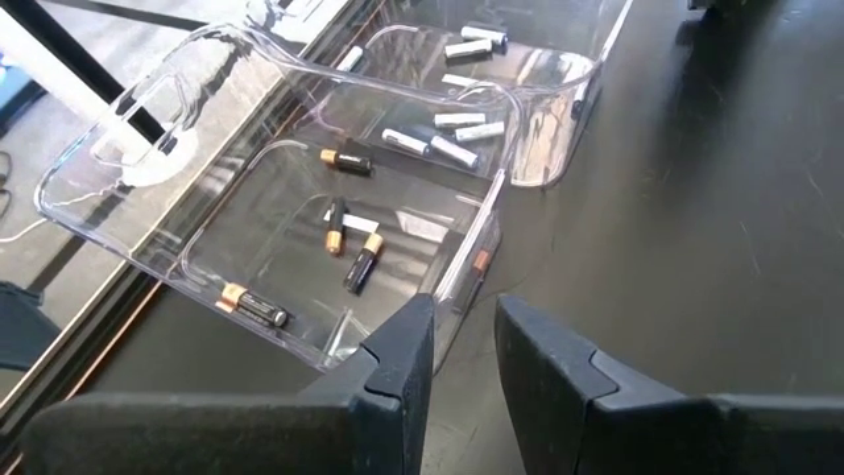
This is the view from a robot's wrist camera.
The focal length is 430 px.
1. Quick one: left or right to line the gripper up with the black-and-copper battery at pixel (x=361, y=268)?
Left.
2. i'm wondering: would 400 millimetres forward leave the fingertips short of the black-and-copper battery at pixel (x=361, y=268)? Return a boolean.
False
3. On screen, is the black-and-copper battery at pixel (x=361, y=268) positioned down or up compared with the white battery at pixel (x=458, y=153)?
Down.
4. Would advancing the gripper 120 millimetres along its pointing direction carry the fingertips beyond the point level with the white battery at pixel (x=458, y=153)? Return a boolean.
False
